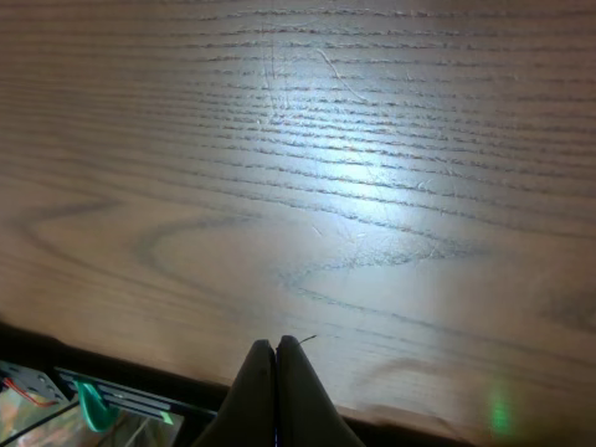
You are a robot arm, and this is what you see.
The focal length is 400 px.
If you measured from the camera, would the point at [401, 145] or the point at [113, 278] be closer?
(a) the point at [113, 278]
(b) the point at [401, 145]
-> b
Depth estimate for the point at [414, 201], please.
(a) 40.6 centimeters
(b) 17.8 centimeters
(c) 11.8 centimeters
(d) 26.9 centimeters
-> b
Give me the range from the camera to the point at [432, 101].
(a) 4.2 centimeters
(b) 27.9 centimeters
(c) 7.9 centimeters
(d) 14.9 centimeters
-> d
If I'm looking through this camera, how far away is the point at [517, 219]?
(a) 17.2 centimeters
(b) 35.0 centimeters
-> a
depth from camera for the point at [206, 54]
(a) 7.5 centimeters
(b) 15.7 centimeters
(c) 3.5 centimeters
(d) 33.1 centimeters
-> b
